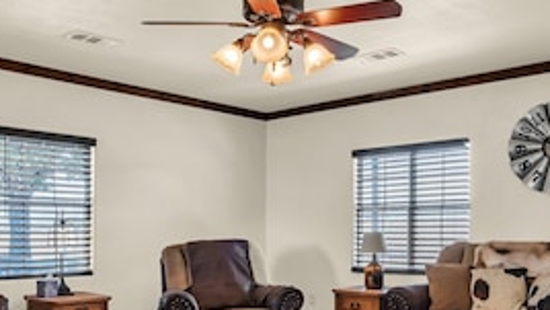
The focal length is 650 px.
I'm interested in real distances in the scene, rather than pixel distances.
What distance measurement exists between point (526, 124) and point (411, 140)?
1071 millimetres

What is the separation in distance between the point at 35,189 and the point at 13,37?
1.29 m

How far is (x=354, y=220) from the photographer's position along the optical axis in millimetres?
6386

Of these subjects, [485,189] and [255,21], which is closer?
[255,21]

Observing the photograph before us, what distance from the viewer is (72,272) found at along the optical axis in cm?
532

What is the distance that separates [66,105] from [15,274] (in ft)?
4.71

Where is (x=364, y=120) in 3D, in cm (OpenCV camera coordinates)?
(86, -32, 638)

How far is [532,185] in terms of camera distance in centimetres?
515

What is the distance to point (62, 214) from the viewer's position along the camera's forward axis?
209 inches

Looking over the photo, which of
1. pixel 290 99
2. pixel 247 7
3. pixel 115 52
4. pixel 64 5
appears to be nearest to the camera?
pixel 247 7

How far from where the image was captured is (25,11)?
3.92 metres

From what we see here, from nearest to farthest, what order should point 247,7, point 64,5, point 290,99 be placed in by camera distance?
1. point 247,7
2. point 64,5
3. point 290,99

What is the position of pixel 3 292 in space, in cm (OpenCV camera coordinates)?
(-206, 105, 481)

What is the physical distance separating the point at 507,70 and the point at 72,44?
3358mm

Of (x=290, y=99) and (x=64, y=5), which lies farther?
(x=290, y=99)

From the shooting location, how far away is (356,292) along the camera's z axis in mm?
5256

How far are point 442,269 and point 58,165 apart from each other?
317cm

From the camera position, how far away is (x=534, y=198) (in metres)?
5.17

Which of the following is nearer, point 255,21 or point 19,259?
point 255,21

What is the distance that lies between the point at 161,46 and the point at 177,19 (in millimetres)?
633

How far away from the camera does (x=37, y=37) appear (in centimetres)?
445

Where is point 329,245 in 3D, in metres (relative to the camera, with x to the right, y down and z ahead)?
(0.55, 0.93, 6.54)

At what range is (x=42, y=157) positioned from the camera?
525 centimetres
